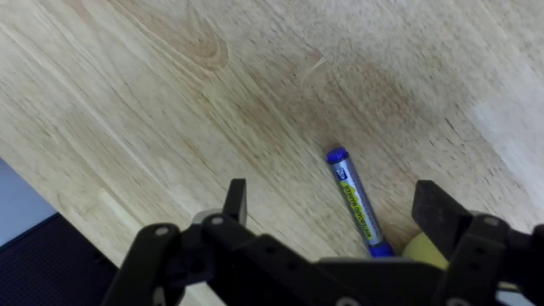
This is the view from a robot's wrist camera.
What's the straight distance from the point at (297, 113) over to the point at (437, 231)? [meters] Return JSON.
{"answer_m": 0.15}

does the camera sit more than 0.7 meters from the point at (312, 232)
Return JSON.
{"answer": false}

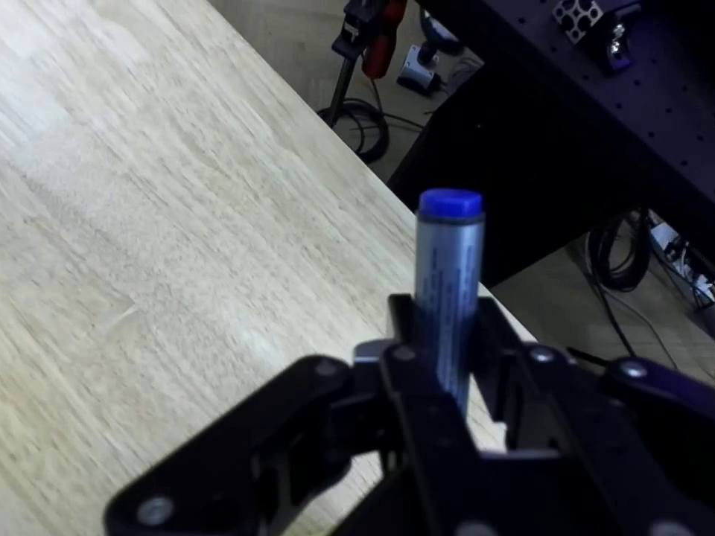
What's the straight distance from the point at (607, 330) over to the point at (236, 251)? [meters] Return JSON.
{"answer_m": 1.13}

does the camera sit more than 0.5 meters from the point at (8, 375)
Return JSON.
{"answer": false}

